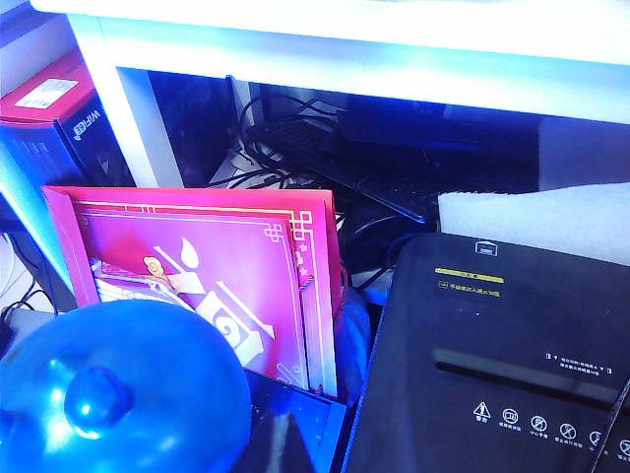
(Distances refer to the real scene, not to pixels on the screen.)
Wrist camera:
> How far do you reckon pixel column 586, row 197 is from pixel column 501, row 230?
I get 88 mm.
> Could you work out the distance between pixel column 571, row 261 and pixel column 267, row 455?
Roughly 472 mm in a straight line.
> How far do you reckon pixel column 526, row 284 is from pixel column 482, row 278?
Straight line: 42 mm.
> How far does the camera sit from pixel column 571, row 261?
Its depth is about 467 mm.
